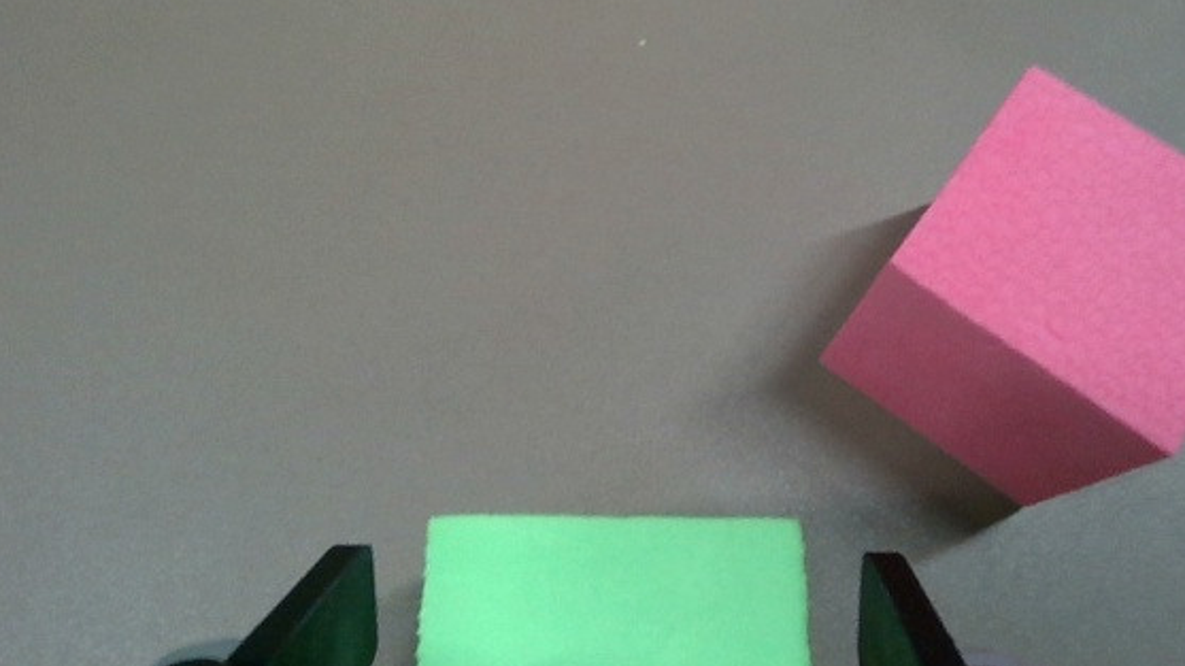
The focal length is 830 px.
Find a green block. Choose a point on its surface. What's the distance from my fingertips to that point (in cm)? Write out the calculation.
Where the fingertips would meet: pixel (618, 593), depth ≈ 16.4 cm
Green block: pixel (601, 650), depth ≈ 12.3 cm
Forward = object depth − fingertip depth = 12.3 − 16.4 = -4.1 cm
Right of the fingertips ≈ 0.0 cm
Down from the fingertips ≈ -0.7 cm
Distance = √(forward² + right² + down²) = √((-4.1)² + 0.0² + (-0.7)²) = 4.2 cm
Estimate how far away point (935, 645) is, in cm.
11.6
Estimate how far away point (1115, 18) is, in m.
0.26
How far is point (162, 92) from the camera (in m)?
0.23
